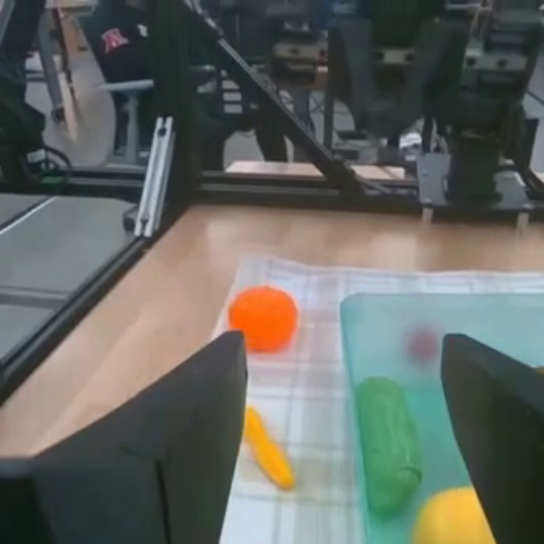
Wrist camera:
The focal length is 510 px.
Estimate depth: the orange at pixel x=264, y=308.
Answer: ~376 millimetres.
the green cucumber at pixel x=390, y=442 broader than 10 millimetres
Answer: Yes.
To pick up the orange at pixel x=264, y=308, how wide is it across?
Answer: ~50 millimetres.
